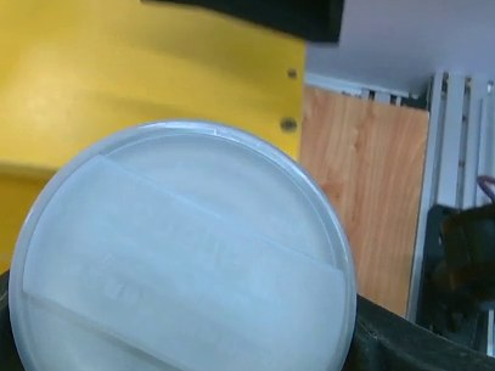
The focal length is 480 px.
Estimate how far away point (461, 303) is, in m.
0.487
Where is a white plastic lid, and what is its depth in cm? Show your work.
Location: (184, 282)
Edges: (10, 296), (354, 296)
Span in the image = 354 - 10 = 344 px
True span ≈ 6.7 cm
Depth = focal length * true span / span in the image = 480 * 6.7 / 344 = 9.3 cm
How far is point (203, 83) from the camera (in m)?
0.238
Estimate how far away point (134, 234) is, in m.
0.093
